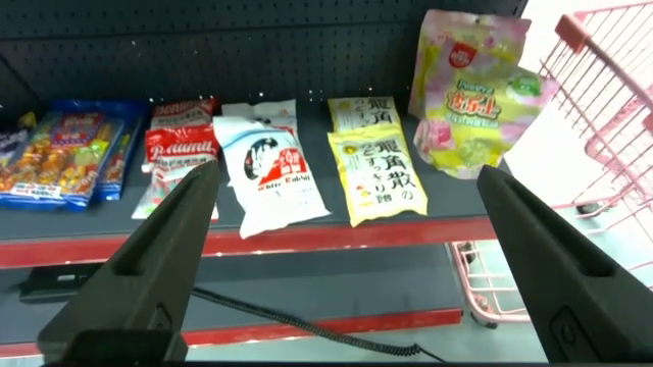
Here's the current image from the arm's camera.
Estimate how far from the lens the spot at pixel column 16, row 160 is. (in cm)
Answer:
Estimated at 53.2 cm.
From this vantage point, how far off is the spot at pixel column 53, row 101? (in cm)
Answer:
Looks like 60.9 cm.
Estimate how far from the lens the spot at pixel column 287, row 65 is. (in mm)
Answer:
Roughly 595 mm.
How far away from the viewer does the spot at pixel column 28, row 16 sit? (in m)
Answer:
0.498 m, roughly.
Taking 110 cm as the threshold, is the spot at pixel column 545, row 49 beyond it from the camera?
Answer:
No.
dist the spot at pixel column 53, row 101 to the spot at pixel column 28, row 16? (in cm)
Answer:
About 15.6 cm, straight-line.
